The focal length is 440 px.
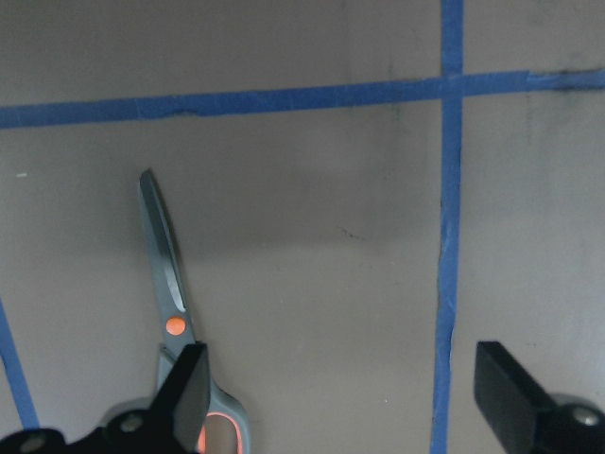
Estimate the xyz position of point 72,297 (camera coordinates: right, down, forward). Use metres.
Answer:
(-0.121, 0.037, 0.226)

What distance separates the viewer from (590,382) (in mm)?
254

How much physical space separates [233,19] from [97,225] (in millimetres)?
118

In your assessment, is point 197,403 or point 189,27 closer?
point 197,403

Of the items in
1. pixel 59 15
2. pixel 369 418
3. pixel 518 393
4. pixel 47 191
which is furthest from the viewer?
pixel 369 418

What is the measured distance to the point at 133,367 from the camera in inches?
9.40

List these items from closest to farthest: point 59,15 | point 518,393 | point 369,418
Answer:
point 518,393 < point 59,15 < point 369,418

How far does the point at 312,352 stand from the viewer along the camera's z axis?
0.793 feet

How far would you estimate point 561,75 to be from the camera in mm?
208

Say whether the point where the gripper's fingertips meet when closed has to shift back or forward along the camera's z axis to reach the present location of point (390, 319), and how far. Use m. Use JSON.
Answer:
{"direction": "forward", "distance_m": 0.077}

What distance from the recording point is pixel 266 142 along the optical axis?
0.686ft

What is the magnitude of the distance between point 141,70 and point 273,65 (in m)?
0.060

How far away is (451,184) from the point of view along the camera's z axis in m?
0.218

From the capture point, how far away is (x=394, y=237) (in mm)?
225

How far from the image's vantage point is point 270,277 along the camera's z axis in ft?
0.750

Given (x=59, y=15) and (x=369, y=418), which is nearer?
(x=59, y=15)

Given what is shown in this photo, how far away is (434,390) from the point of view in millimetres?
251

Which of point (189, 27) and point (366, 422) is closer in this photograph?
point (189, 27)

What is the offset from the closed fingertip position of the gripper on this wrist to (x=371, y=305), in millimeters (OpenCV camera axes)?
(23, -16, 75)

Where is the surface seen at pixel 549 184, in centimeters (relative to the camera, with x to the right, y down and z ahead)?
(12.3, -2.1, 22.1)

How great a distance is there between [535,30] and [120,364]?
0.880 feet

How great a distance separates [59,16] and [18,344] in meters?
0.166

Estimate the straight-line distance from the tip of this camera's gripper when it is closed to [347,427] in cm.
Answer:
11.3

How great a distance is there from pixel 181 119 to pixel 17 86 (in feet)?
0.243

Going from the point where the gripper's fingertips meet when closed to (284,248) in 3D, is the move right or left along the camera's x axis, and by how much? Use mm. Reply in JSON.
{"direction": "left", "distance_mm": 23}

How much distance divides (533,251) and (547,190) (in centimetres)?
3.2

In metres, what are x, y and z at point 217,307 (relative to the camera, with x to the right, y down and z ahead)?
(-0.047, 0.043, 0.232)
